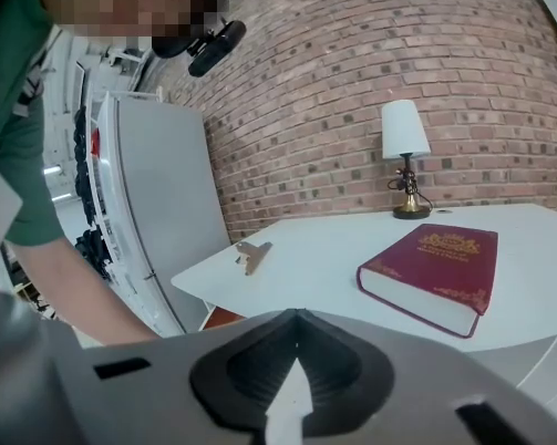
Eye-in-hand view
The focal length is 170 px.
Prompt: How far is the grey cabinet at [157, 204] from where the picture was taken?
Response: About 702mm from the camera.

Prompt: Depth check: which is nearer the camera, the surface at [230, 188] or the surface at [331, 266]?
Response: The surface at [331, 266], by the look of it.

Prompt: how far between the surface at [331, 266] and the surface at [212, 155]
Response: About 1050mm, straight-line.

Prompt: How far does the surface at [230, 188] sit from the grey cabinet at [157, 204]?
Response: The distance is about 438mm.

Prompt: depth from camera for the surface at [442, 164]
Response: 441mm.

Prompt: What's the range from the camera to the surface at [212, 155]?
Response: Approximately 1039mm.

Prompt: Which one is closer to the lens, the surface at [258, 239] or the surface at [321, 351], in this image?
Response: Pretty sure it's the surface at [321, 351].

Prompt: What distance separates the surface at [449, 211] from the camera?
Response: 409mm or so.

